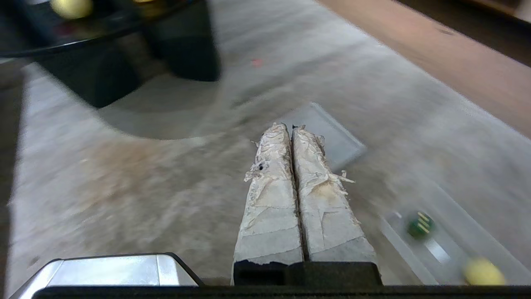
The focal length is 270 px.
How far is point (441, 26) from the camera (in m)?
1.091
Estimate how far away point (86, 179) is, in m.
0.910
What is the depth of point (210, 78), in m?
1.116
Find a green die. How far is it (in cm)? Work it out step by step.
Pixel: (420, 225)
Edge pixels: (412, 237), (428, 216)
Apparent size = √((428 - 412)² + (237 - 216)²) = 26 px
Actual size ≈ 6.7 cm
Distance from the camera = focal length × actual size / apparent size = 270 × 6.7 / 26 = 69.6 cm
